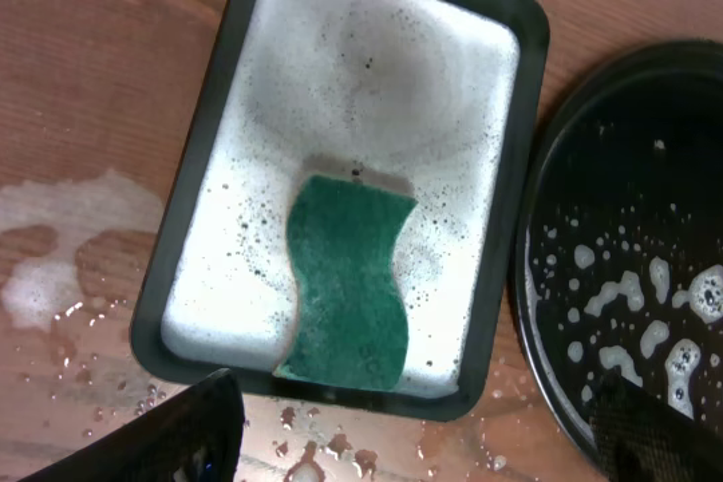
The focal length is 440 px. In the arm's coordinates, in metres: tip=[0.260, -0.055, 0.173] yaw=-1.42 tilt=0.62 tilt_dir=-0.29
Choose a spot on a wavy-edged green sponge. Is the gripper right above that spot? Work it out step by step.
Wavy-edged green sponge: at (346, 288)
Where the gripper would land: (336, 328)
Gap right in the picture ≈ 0.005 m
Gap up in the picture ≈ 0.021 m
Picture right, in the arm's axes = (cos(yaw), sin(yaw)) = (cos(-1.42), sin(-1.42)) = (0.150, -0.989)
Picture up, in the arm's axes = (-sin(yaw), cos(yaw)) = (0.989, 0.150)
Move = gap right · picture right + gap up · picture up = 0.005 · (0.150, -0.989) + 0.021 · (0.989, 0.150) = (0.022, -0.002) m
New position = tip + move = (0.260, -0.055) + (0.022, -0.002) = (0.282, -0.057) m
Distance to move = √(0.022² + (-0.002)²) = 0.022 m
Lined up (within 0.02 m)? 0.022 ≥ 0.02, so no
